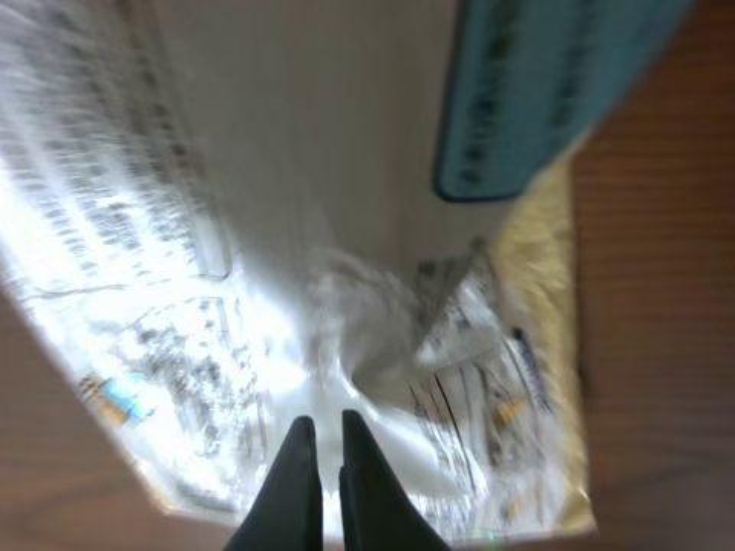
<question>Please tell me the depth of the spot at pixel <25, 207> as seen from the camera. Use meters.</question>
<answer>0.106</answer>
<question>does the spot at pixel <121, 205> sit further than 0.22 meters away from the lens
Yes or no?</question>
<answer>No.</answer>
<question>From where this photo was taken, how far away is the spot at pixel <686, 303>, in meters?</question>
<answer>0.146</answer>
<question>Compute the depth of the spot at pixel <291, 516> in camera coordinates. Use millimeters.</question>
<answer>60</answer>
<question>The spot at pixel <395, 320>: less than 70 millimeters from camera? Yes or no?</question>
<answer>No.</answer>
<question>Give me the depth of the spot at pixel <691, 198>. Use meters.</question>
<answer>0.124</answer>
